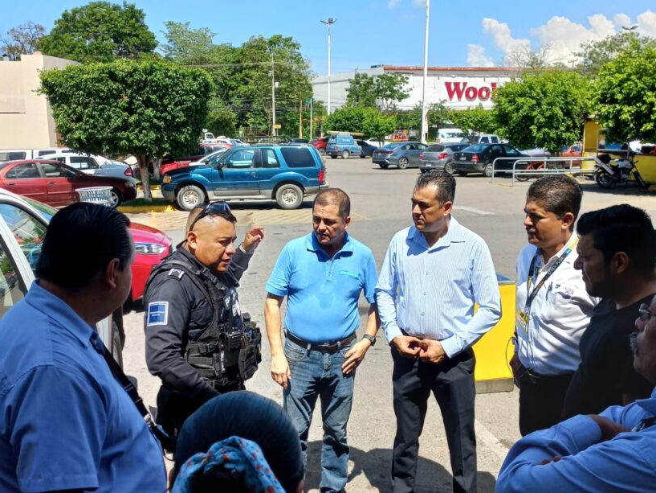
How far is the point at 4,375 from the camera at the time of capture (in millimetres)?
1591

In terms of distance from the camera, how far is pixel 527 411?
10.5ft

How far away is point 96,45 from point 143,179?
165 ft

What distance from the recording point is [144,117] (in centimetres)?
1728

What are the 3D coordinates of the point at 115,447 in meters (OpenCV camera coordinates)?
(-0.59, 0.56, 1.69)

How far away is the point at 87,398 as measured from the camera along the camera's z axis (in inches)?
63.1

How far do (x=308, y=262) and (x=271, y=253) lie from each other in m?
7.94

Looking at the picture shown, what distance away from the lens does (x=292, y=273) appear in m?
3.58

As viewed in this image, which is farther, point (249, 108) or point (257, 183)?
point (249, 108)

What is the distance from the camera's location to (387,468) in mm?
4064

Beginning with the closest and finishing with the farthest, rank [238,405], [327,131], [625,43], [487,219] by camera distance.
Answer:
[238,405] < [487,219] < [625,43] < [327,131]

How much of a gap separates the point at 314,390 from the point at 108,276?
1993 mm

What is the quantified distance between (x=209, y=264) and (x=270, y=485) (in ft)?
6.87

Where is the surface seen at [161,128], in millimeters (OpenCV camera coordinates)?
(-4838, -3436, 17612)

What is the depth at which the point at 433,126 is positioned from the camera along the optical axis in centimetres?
5884

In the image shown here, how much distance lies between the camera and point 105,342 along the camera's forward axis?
13.5 ft

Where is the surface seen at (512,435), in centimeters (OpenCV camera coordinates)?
(139, 142, 455)

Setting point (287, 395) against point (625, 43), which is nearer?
point (287, 395)

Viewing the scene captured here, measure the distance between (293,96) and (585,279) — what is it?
6444cm

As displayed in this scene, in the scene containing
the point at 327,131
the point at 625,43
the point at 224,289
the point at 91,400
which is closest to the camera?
the point at 91,400

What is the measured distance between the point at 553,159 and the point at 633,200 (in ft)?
21.3

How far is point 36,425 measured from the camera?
1.53 m

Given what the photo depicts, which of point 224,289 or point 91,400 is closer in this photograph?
point 91,400
